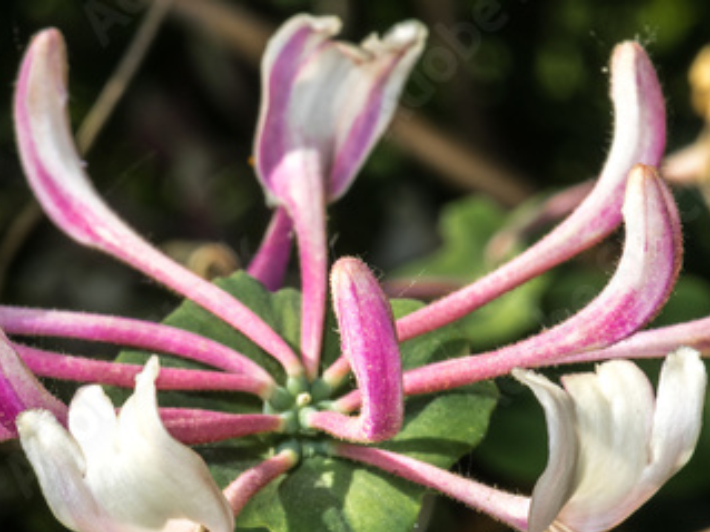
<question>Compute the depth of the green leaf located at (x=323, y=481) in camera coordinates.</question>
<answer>14.7 cm from the camera.</answer>
